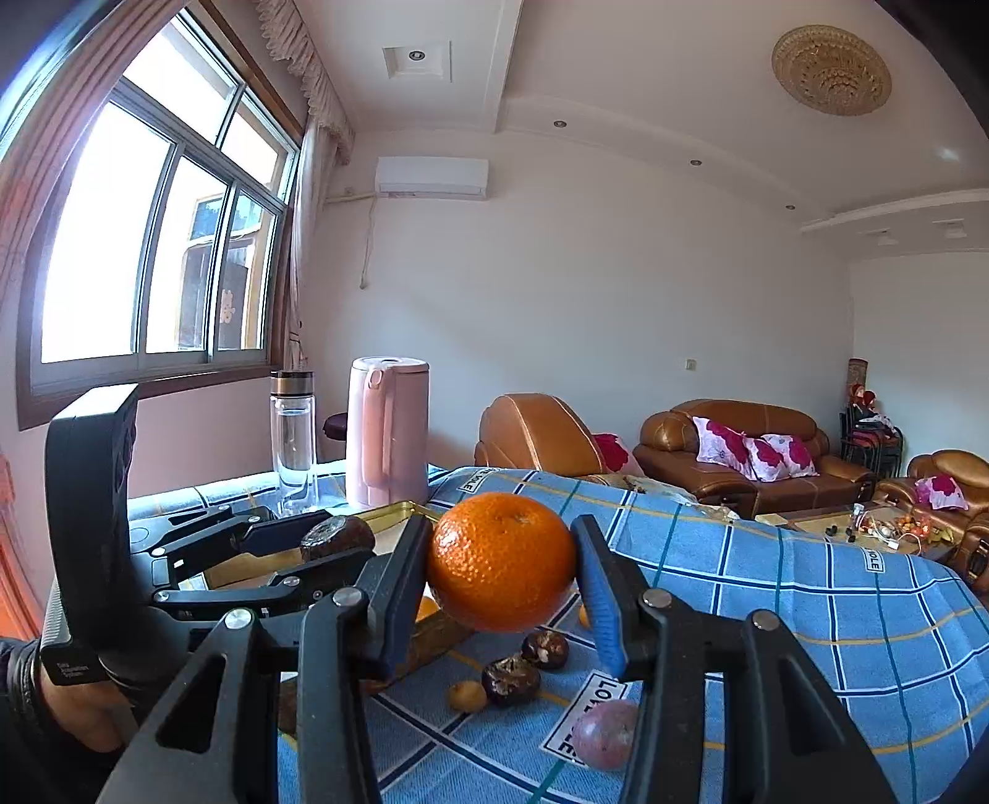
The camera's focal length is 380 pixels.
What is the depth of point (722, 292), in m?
2.642
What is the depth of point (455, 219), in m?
2.379
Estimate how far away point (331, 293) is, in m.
2.391
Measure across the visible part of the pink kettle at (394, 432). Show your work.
Actual size ≈ 12.5 cm
Edges: (346, 432), (427, 433)
Size in pixels = √((427 − 346)² + (433 − 432)²) = 81 px
